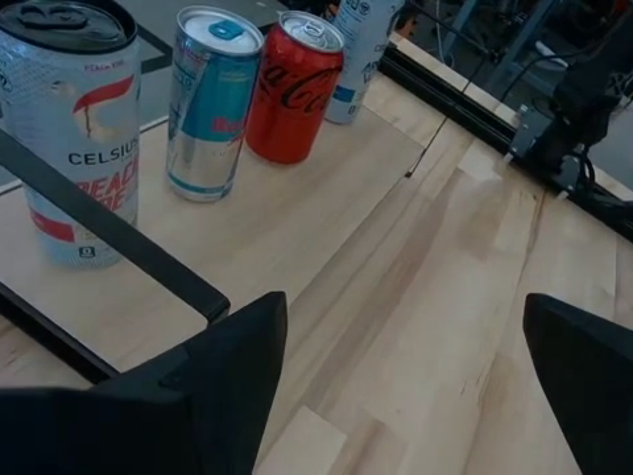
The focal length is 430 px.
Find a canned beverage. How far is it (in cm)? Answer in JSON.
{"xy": [219, 40], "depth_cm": 25.8}
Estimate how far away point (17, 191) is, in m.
0.290
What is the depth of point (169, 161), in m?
0.323
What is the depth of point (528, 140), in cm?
71.8
